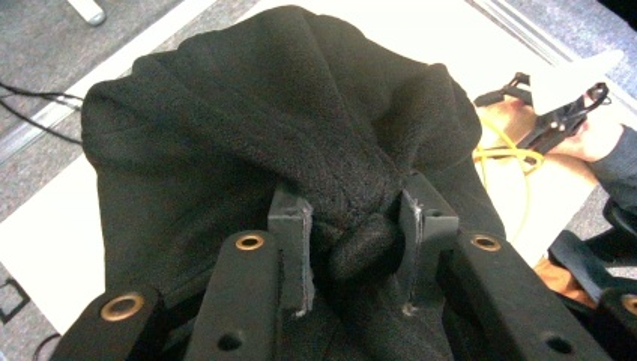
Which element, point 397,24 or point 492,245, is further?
point 397,24

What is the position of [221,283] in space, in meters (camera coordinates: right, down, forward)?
(-0.018, 0.019, 0.061)

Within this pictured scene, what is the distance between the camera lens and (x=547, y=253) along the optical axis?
559 millimetres

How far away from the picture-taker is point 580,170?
1.617 ft

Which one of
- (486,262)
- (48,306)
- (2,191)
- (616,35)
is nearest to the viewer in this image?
(486,262)

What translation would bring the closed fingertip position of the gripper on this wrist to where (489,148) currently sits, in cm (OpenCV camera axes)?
(24.7, -5.7, 37.5)

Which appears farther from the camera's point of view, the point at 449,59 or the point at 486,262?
the point at 449,59

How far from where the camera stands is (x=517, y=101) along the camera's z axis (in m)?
0.513

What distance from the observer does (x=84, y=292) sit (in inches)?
17.92

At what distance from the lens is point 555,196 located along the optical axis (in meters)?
0.485

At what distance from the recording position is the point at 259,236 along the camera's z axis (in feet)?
0.250

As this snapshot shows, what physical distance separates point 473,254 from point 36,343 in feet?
4.650

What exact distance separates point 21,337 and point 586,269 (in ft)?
4.972

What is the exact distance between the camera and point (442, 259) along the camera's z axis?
0.262ft

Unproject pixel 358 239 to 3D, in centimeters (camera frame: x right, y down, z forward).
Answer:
(1.1, 1.6, 9.0)

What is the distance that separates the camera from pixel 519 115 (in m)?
0.508

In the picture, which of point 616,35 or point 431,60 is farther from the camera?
point 616,35

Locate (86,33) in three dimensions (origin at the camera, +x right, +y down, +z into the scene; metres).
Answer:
(-0.868, -0.549, 1.208)

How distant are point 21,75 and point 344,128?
1565mm

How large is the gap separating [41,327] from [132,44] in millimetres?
984

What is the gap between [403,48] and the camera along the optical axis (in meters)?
0.536

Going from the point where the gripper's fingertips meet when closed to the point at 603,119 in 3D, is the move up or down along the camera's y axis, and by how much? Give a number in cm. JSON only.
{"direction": "up", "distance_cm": 8.9}

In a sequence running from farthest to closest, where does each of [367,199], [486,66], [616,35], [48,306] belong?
[616,35], [486,66], [48,306], [367,199]

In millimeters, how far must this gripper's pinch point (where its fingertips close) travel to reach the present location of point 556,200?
507

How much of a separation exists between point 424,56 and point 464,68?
0.068 metres

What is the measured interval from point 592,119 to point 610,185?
0.348 feet

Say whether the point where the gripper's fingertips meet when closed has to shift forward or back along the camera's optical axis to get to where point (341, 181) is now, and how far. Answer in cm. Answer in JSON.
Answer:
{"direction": "back", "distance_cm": 2.1}
